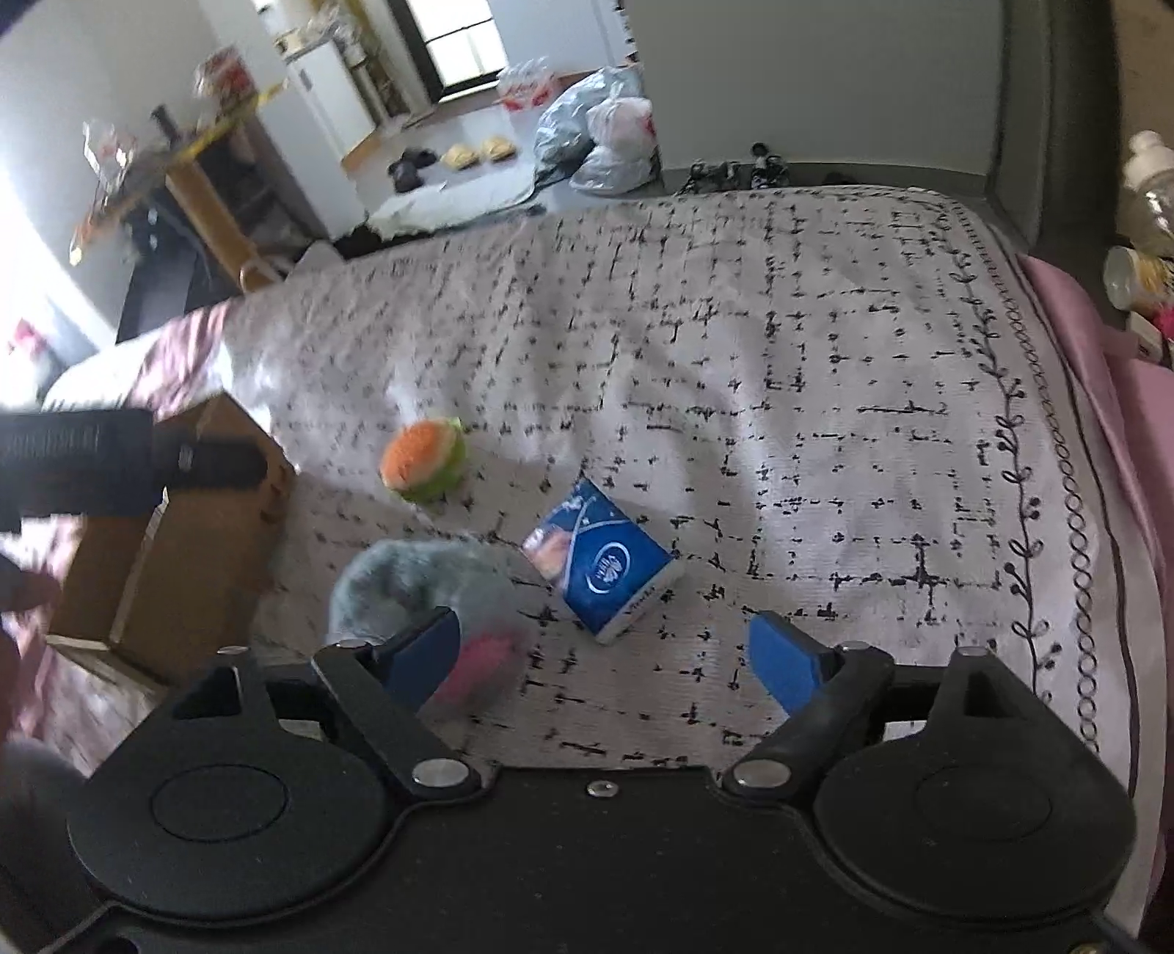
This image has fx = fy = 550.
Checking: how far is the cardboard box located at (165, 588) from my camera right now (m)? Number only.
0.230

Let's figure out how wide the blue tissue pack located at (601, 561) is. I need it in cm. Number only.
4.7

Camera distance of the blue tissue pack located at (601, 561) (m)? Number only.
0.246

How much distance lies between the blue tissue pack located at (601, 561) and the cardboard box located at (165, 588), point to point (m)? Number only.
0.246

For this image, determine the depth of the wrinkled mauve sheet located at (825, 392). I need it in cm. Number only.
28.7

